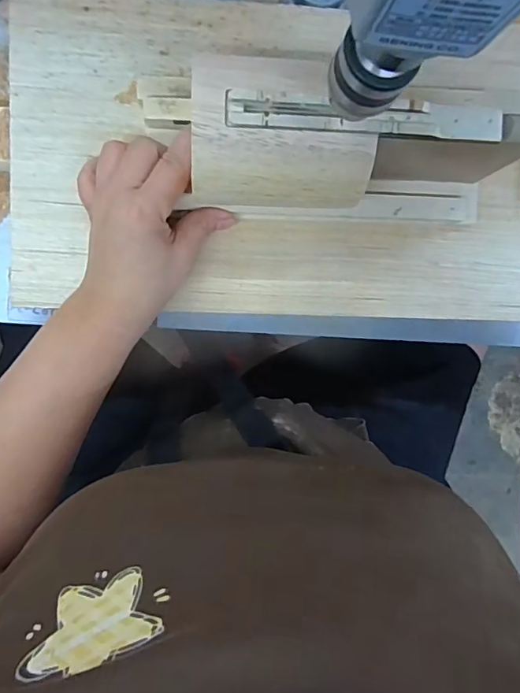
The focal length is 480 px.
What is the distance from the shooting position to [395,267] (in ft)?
1.15

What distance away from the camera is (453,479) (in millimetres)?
529

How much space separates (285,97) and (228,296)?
134 millimetres

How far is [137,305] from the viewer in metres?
0.29

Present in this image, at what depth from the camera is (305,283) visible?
34.0 cm

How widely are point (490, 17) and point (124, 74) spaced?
0.833ft

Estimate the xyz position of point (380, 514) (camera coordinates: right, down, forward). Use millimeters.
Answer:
(57, 80, 229)

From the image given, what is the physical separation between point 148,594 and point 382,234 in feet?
0.90

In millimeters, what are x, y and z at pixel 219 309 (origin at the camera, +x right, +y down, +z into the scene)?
(-29, -26, 336)

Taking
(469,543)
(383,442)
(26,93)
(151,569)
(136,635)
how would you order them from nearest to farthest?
(136,635) < (151,569) < (469,543) < (26,93) < (383,442)

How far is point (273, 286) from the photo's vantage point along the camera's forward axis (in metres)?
0.34

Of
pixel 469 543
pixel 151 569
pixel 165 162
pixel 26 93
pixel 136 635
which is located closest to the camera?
pixel 136 635

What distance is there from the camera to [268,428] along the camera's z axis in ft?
1.22

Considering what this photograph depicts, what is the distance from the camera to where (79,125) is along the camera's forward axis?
319mm

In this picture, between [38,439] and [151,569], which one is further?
[38,439]

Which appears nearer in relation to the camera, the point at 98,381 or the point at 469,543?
the point at 469,543

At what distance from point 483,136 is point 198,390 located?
285 mm

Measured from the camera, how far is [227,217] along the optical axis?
1.048 feet

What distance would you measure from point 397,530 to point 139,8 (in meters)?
0.35

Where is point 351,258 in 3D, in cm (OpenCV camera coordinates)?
(6.5, -6.3, 34.4)

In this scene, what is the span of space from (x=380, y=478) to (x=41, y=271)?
0.828 feet

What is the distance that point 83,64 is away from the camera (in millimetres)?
317

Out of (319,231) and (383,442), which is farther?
(383,442)
